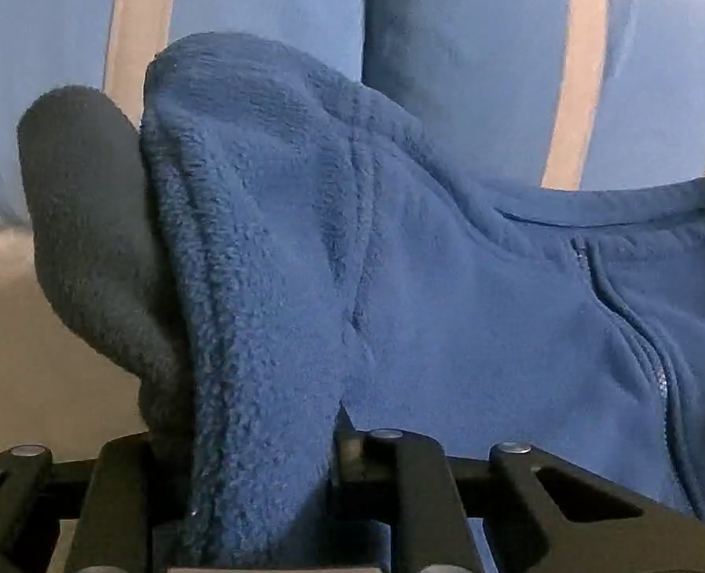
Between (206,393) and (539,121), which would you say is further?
(539,121)

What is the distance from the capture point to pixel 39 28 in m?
0.35

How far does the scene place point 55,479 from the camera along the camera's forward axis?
8.4cm

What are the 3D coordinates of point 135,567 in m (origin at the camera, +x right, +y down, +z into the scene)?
(-0.024, 0.033, 0.060)

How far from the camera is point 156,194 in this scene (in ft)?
0.34

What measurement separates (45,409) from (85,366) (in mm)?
44

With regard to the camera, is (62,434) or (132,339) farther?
(62,434)

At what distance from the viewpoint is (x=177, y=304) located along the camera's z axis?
0.10m

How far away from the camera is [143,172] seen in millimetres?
107

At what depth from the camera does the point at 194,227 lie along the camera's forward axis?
0.329 ft

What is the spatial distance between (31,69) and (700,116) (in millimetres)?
629

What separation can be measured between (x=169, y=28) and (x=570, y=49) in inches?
13.49

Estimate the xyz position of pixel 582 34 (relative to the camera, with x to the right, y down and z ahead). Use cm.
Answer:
(21.5, -22.3, 47.1)

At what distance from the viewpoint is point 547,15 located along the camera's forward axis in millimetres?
459

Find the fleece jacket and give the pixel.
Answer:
[474, 300]

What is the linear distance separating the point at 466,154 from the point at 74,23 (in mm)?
337

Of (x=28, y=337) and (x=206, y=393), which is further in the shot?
(x=28, y=337)

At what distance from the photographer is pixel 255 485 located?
3.45 inches
